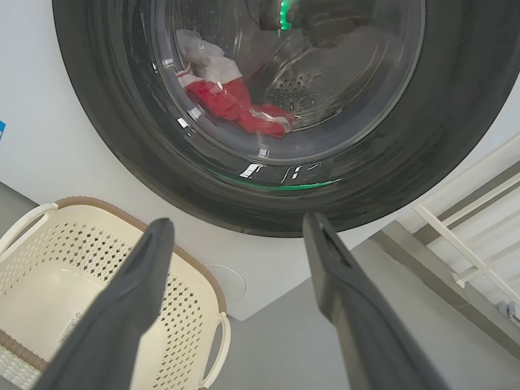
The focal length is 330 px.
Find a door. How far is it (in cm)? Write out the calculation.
Pixel: (105, 99)
Edge pixels: (72, 83), (514, 83)
Span in pixels = 514 − 72 = 442 px
Physical span ≈ 47.0 cm
Distance = focal length × physical span ÷ span in pixels = 330 × 47.0 ÷ 442 = 35.1 cm
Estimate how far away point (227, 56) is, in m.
0.46
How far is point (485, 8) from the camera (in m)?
0.30
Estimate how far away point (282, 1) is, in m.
0.39
